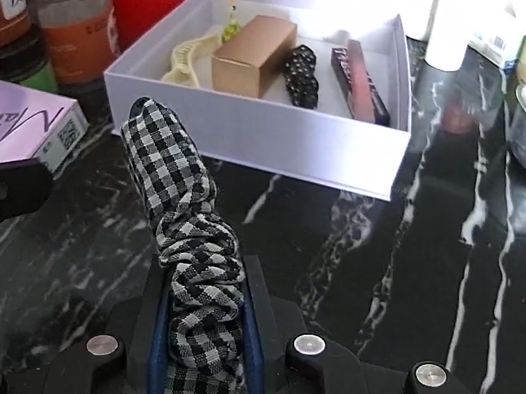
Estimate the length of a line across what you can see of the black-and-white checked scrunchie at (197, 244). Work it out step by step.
Actual size: about 2.1 cm
Edges: (158, 256), (237, 243)
Size in the image = sqrt((237 - 158)^2 + (256 - 243)^2) = 80 px
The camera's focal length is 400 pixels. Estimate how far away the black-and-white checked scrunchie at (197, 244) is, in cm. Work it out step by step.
Depth = focal length * actual size / size in the image = 400 * 2.1 / 80 = 10.5 cm
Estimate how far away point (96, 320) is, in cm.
20.9
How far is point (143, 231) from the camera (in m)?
0.255
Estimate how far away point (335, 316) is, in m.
0.204
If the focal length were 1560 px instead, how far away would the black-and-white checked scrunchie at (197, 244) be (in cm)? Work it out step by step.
Depth = focal length * actual size / size in the image = 1560 * 2.1 / 80 = 41.0 cm
